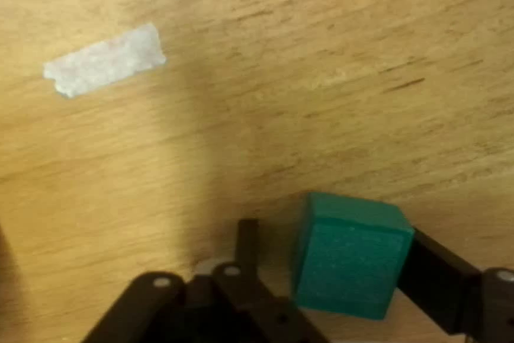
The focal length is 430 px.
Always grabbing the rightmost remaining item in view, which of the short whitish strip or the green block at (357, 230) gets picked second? the short whitish strip
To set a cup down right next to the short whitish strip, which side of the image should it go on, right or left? left
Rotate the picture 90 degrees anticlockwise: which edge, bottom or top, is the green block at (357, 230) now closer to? top
